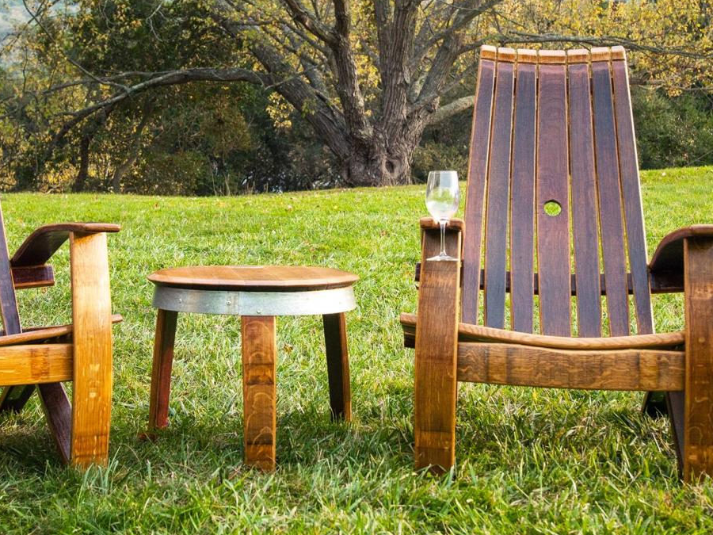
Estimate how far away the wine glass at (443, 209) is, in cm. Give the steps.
Opposite edges: (442, 170), (442, 260)
Physical span ≈ 24.3 cm
Span in pixels = 260 − 170 = 90 px
Focal length ≈ 940 px
Depth = focal length × physical span / span in pixels = 940 × 24.3 / 90 = 253.8 cm
